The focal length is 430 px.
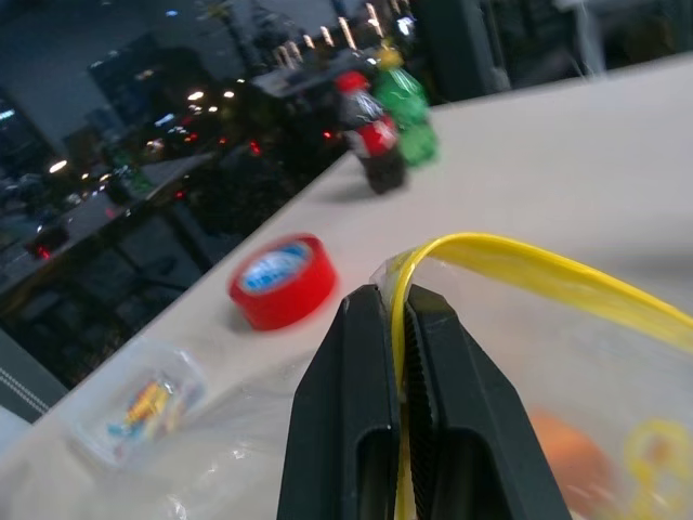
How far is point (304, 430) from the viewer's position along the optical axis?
0.202 ft

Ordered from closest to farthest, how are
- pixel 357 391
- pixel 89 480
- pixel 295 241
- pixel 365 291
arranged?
pixel 357 391 < pixel 365 291 < pixel 89 480 < pixel 295 241

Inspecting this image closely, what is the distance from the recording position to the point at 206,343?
1.481 ft

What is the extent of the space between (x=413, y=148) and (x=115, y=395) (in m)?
0.462

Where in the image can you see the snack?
(570, 451)

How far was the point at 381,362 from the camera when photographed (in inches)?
2.64

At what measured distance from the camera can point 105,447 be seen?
1.211 feet

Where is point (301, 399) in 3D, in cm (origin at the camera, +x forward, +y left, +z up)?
(6.6, 0.7, -2.1)

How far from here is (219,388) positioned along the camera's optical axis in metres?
0.384

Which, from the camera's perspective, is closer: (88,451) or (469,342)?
(469,342)

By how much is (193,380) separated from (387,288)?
1.136 ft

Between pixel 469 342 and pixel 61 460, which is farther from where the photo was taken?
pixel 61 460

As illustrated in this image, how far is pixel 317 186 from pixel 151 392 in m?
0.438

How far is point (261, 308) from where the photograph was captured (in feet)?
1.341

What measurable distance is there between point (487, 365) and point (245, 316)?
0.422m

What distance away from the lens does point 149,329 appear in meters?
0.535

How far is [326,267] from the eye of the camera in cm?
42.9

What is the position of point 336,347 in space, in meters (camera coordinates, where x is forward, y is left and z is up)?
(0.074, 0.002, -0.015)
